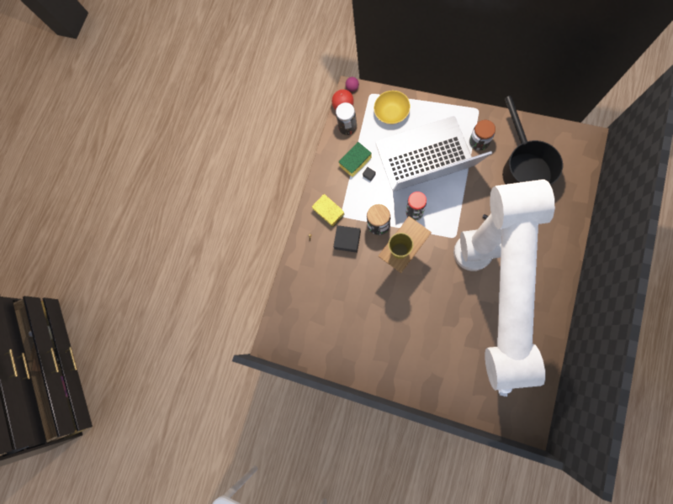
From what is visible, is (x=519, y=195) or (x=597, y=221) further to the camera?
(x=597, y=221)

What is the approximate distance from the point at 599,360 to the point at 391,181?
0.843 meters

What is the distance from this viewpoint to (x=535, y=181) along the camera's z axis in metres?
0.912

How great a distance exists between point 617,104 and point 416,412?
6.902ft

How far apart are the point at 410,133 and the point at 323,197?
0.407 meters

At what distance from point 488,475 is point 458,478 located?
0.139 meters

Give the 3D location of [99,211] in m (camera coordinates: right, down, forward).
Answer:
(-1.425, -0.245, 2.519)

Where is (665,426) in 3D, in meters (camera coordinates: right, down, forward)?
(1.531, 0.813, 1.951)

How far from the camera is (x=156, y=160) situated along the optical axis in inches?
100.34

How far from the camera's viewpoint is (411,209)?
137.4 centimetres

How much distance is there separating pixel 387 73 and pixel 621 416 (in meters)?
1.593

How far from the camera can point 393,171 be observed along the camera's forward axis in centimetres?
152.6

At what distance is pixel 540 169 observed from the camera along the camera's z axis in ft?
4.839

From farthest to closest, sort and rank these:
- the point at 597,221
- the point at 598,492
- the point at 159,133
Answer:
1. the point at 159,133
2. the point at 597,221
3. the point at 598,492

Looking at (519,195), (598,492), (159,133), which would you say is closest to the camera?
(519,195)

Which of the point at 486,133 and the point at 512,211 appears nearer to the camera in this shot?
the point at 512,211

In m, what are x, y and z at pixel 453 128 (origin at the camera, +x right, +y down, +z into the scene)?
(0.430, -0.451, 1.534)

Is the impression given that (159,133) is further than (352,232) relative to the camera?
Yes

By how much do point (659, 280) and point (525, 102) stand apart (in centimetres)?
114.6

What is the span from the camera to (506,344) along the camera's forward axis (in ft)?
3.129

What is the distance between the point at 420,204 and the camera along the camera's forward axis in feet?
4.439

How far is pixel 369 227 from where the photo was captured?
4.727 ft

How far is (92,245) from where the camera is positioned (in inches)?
97.50
